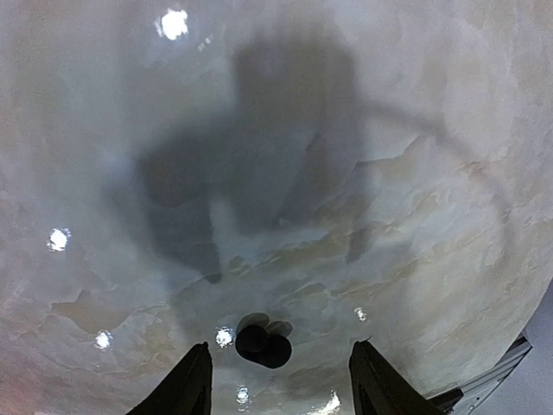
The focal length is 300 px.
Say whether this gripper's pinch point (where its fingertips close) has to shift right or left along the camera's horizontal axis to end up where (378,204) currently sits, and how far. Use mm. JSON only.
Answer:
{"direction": "right", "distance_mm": 37}

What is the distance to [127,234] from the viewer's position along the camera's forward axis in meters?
0.10

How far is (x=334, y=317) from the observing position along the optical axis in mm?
133

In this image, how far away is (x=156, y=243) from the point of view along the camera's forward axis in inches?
3.93

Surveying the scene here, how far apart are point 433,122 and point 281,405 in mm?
197

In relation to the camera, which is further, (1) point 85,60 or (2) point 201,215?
(2) point 201,215

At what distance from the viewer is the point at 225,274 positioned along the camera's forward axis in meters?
0.11

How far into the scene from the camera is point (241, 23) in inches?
2.81

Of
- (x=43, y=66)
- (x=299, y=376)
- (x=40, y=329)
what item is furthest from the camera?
(x=299, y=376)

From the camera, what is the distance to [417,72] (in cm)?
8.4

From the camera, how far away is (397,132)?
0.308 ft

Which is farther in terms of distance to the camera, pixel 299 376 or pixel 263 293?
pixel 299 376

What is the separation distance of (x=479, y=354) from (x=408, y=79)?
0.861 ft

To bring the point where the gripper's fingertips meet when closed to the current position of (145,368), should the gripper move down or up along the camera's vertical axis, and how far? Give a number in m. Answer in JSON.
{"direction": "down", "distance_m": 0.037}

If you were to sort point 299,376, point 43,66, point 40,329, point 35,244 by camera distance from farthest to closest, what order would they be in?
1. point 299,376
2. point 40,329
3. point 35,244
4. point 43,66

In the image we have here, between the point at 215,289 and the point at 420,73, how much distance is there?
0.11 meters

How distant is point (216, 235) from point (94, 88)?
0.06 m

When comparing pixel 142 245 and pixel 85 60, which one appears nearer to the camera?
pixel 85 60

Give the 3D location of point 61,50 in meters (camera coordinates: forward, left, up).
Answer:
(0.064, 0.065, 0.047)

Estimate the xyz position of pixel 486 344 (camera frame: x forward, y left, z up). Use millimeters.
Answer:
(199, -188, -124)

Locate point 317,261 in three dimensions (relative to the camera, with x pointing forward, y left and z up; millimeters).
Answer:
(115, -16, -22)

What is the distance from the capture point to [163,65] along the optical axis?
7.3 centimetres

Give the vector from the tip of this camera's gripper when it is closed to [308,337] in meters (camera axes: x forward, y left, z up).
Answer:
(0.045, -0.014, -0.013)

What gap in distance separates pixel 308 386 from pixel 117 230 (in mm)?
150

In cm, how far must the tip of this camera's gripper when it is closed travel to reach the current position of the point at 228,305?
3.5

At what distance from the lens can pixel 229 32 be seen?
72mm

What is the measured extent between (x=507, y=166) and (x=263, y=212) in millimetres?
115
